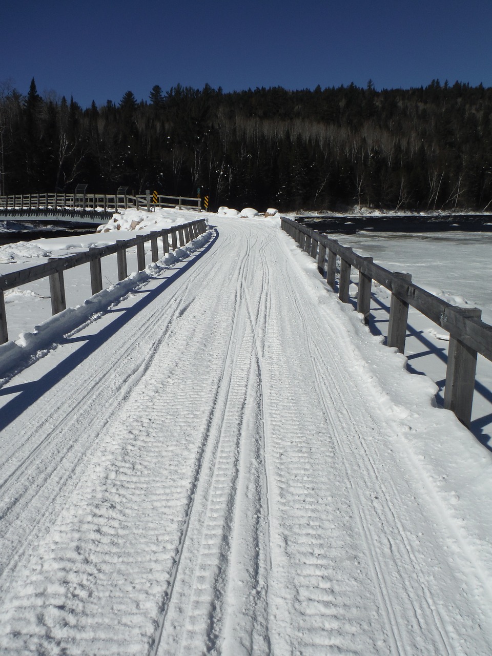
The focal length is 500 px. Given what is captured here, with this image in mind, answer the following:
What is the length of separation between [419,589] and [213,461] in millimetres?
1550

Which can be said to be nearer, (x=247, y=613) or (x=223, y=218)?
(x=247, y=613)

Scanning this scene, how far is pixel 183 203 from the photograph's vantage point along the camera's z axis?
200 ft

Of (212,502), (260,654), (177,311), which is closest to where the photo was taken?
(260,654)

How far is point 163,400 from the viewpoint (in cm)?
453

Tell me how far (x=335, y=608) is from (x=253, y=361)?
345 centimetres

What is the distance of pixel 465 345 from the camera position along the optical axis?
12.5ft

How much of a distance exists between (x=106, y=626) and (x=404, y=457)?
2.24m

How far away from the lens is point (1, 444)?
3721mm

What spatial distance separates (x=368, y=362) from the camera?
543 cm

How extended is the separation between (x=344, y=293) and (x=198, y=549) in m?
7.09

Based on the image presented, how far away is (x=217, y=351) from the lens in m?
5.99

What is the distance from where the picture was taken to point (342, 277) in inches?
360

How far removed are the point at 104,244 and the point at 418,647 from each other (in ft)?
69.2

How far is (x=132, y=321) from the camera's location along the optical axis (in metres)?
7.37

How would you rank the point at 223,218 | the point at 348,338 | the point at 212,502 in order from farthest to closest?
the point at 223,218
the point at 348,338
the point at 212,502

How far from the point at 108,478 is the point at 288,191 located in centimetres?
7995

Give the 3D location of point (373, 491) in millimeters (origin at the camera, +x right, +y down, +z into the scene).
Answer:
(810, 1035, 3197)

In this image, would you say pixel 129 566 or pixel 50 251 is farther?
pixel 50 251

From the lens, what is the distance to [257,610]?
2299 mm

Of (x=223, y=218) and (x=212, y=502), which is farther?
(x=223, y=218)

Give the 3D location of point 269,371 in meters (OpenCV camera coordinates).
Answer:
(0.24, 0.46, 5.29)

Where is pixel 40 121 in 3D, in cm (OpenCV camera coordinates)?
(-3103, -3110, 7606)
